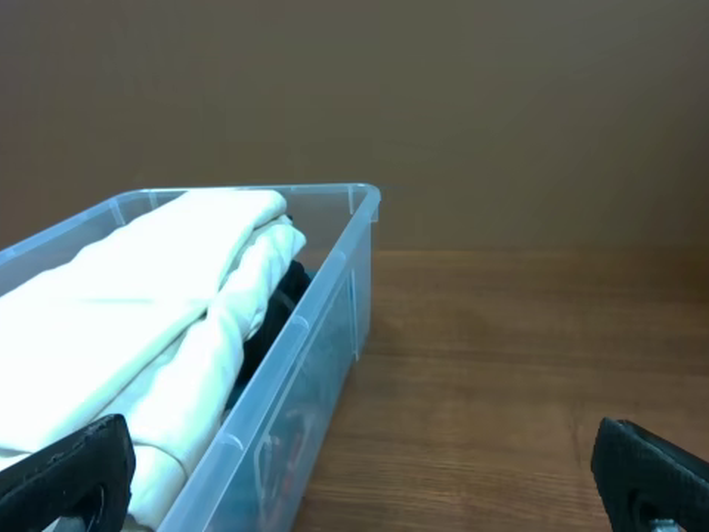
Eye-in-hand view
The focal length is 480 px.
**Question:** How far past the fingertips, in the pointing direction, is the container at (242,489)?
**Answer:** 5.4 cm.

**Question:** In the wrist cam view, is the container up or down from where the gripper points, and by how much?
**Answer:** Down: 7.9 cm.

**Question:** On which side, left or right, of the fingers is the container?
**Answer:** Left.

